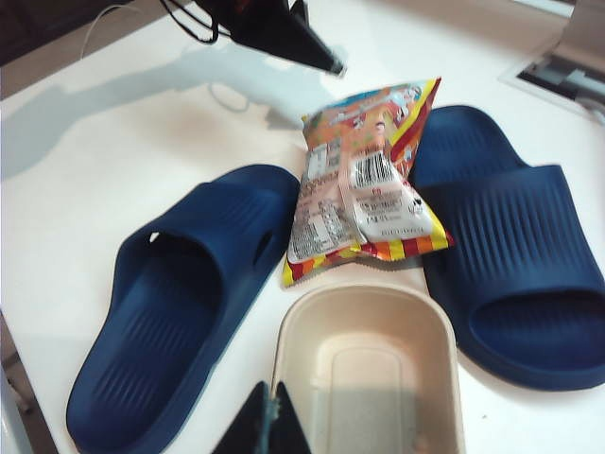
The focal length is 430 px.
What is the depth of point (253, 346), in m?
0.344
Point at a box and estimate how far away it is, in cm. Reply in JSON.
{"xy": [370, 379], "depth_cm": 31.3}
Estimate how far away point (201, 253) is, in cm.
38.5
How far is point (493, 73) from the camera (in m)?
0.507
